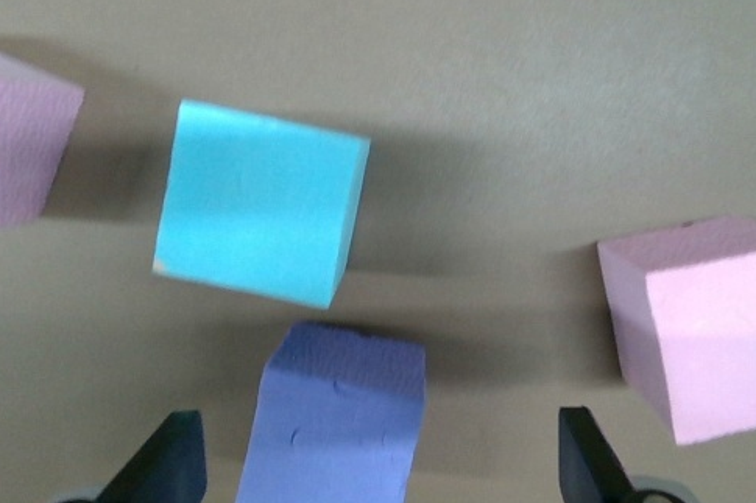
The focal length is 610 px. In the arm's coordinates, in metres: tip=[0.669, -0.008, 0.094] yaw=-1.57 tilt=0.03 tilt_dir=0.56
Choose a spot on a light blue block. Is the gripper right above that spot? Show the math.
Light blue block: at (261, 198)
Where the gripper would land: (399, 314)
Gap right in the picture: about -0.042 m
Gap up in the picture: about 0.056 m
Picture right, in the arm's axes = (cos(yaw), sin(yaw)) = (cos(-1.57), sin(-1.57)) = (0.001, -1.000)
Picture up, in the arm's axes = (-sin(yaw), cos(yaw)) = (1.000, 0.001)
Move = gap right * picture right + gap up * picture up = -0.042 * (0.001, -1.000) + 0.056 * (1.000, 0.001) = (0.056, 0.042) m
New position = tip + move = (0.669, -0.008) + (0.056, 0.042) = (0.725, 0.034) m
Length of the move = sqrt(0.056^2 + 0.042^2) = 0.070 m
Lined up (within 0.02 m)? 0.070 >= 0.02, so no
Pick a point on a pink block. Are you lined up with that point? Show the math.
Pink block: at (719, 299)
Where the gripper would land: (399, 314)
Gap right in the picture: about 0.110 m
Gap up in the picture: about 0.021 m
Picture right, in the arm's axes = (cos(yaw), sin(yaw)) = (cos(-1.57), sin(-1.57)) = (0.001, -1.000)
Picture up, in the arm's axes = (-sin(yaw), cos(yaw)) = (1.000, 0.001)
Move = gap right * picture right + gap up * picture up = 0.110 * (0.001, -1.000) + 0.021 * (1.000, 0.001) = (0.021, -0.110) m
New position = tip + move = (0.669, -0.008) + (0.021, -0.110) = (0.690, -0.118) m
Length of the move = sqrt(0.021^2 + (-0.110)^2) = 0.112 m
Lined up (within 0.02 m)? 0.112 >= 0.02, so no
